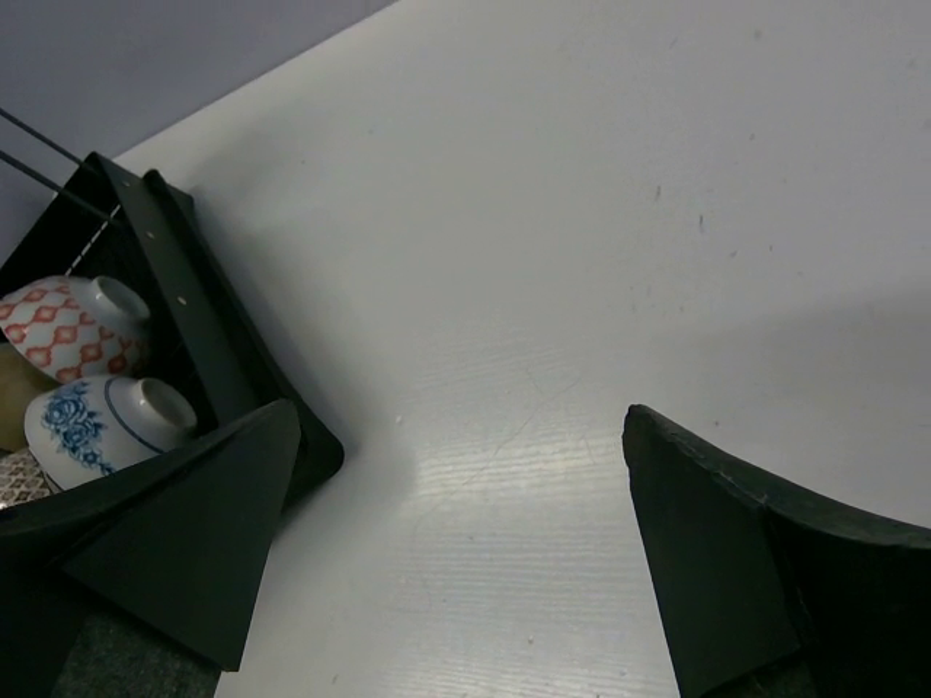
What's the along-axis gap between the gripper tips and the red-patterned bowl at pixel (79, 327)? 7.7 inches.
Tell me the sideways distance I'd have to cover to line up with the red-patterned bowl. Left: 11.5 inches.
